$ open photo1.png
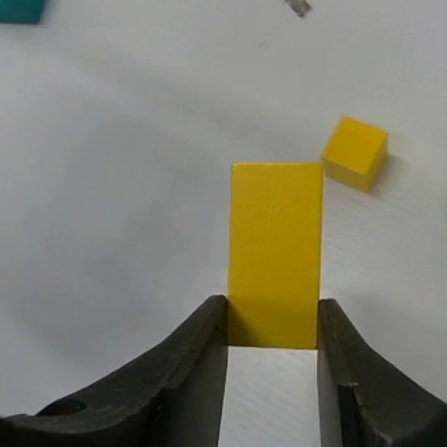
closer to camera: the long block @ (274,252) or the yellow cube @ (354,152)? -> The long block.
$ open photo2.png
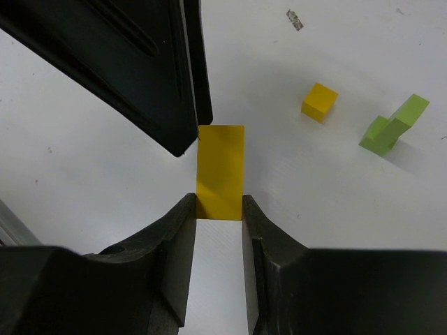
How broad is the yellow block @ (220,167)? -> 0.024 m.
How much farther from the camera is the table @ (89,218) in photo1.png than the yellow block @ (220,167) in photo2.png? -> 0.161 m.
